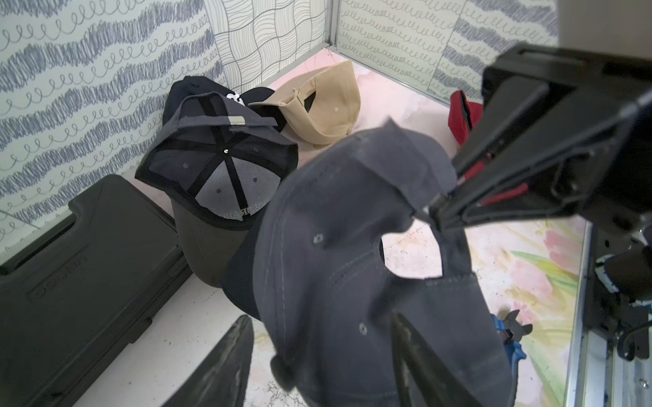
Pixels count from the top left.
Query: Direction check: does moving the black case located at (81, 253) to the upturned cap located at (219, 165) mean going left or right in the image?
Result: right
Query: Tell me whether the upturned cap located at (219, 165) needs to go down or up in the image to reach the black case located at (81, 253).
Result: down
Query: Determine whether a 76cm forward translation of the gripper leaves the fingertips short of the point level with the upturned cap located at (219, 165).
Result: no
